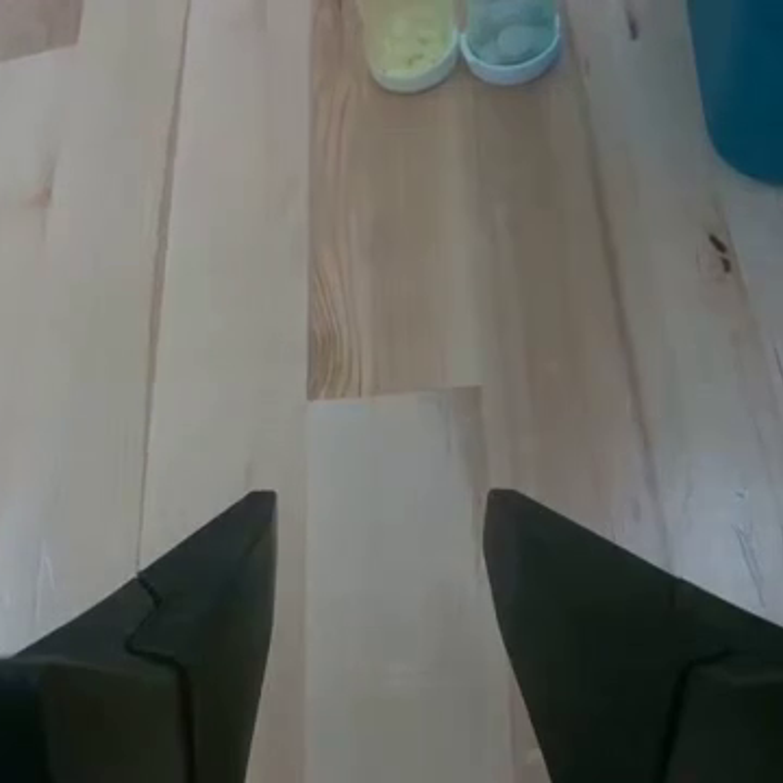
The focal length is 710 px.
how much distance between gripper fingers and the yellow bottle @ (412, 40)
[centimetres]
16.6
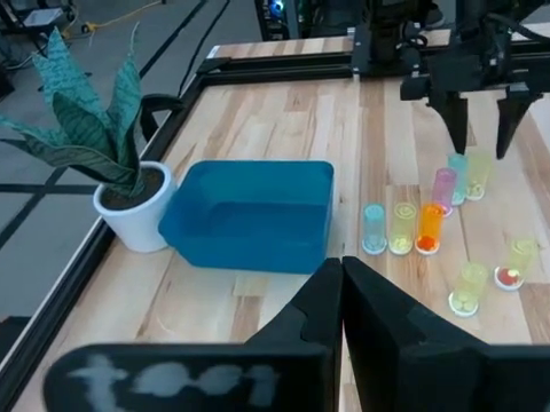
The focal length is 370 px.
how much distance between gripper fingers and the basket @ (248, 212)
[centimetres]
39.3
